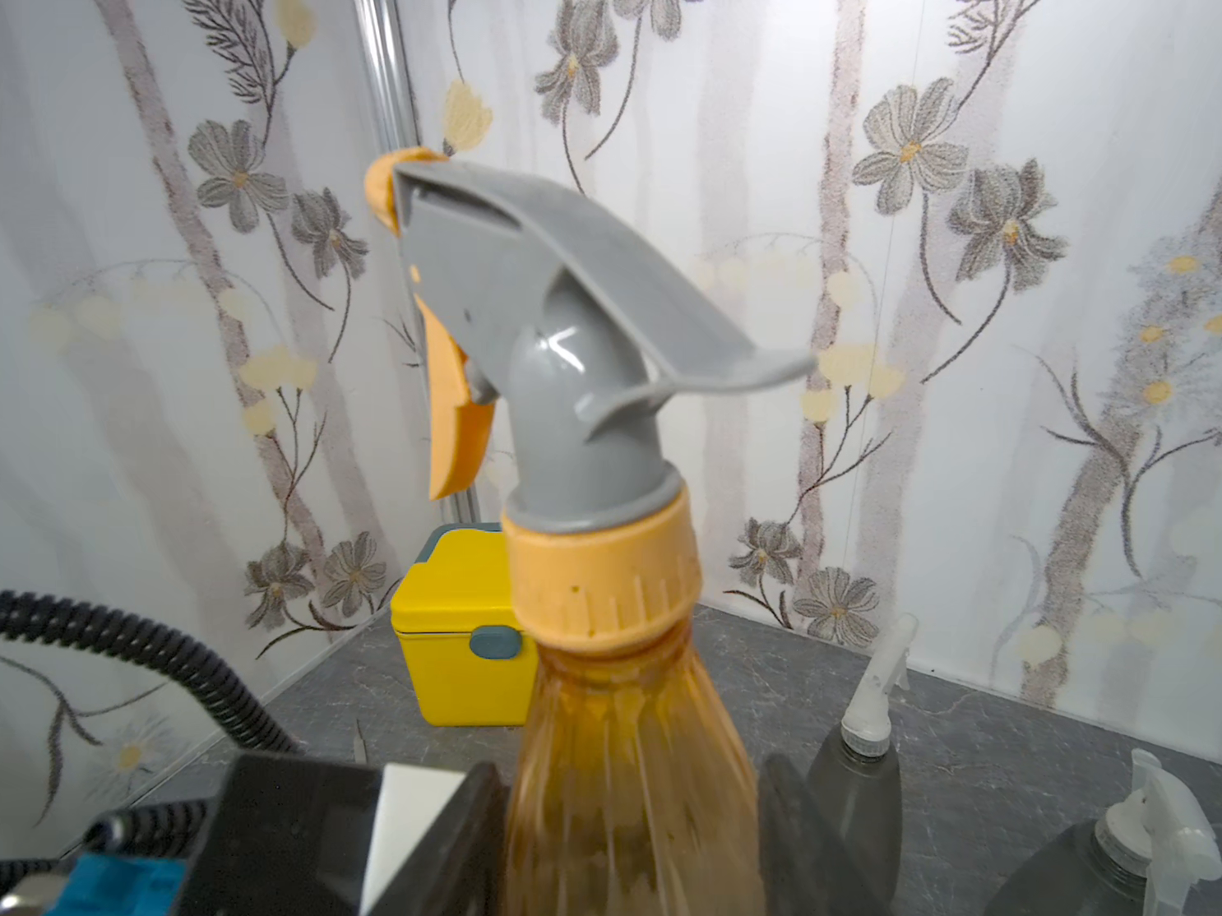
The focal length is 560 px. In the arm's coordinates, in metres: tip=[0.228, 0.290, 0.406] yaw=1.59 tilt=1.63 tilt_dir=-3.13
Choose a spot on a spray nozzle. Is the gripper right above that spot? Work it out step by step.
Spray nozzle: pixel (1159, 827)
Where the gripper would land: (623, 797)
Error right in the picture ≈ 0.263 m
Error up in the picture ≈ 0.136 m (as if seen from straight overhead; perspective puts the point's pixel below the landing spot)
Picture right, in the arm's axes = (cos(yaw), sin(yaw)) = (cos(1.59), sin(1.59)) = (-0.019, 1.000)
Picture up, in the arm's axes = (-sin(yaw), cos(yaw)) = (-1.000, -0.019)
Move = error right · picture right + error up · picture up = 0.263 · (-0.019, 1.000) + 0.136 · (-1.000, -0.019) = (-0.141, 0.260) m
Target = tip + move = (0.228, 0.290) + (-0.141, 0.260) = (0.087, 0.550) m
Length of the move = √((-0.141)² + 0.260²) = 0.296 m
Lined up (within 0.02 m)? 0.296 ≥ 0.02, so no
